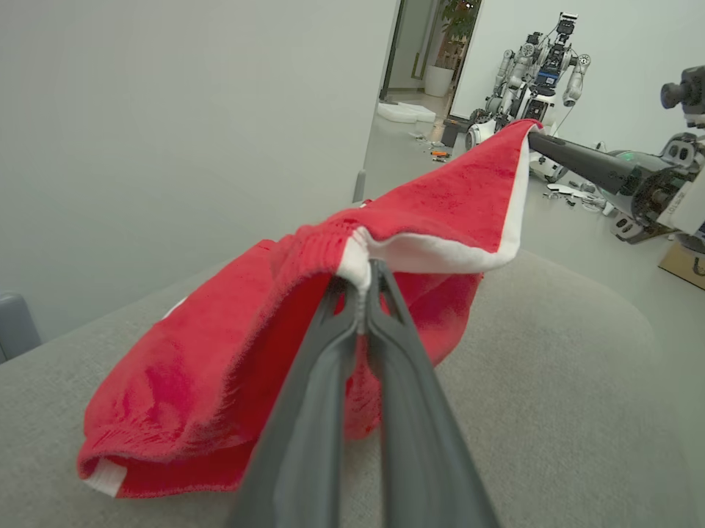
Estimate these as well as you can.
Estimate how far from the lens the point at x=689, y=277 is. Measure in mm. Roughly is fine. 1490 millimeters.
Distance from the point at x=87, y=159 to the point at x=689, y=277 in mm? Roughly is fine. Roughly 2081 millimeters.
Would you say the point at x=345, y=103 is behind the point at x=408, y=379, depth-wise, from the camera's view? yep
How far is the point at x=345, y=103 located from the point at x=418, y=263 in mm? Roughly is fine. 910 millimeters or so.
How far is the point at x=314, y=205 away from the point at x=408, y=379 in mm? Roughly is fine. 976 millimeters
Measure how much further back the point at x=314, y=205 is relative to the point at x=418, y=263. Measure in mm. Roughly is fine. Estimated 891 millimeters.
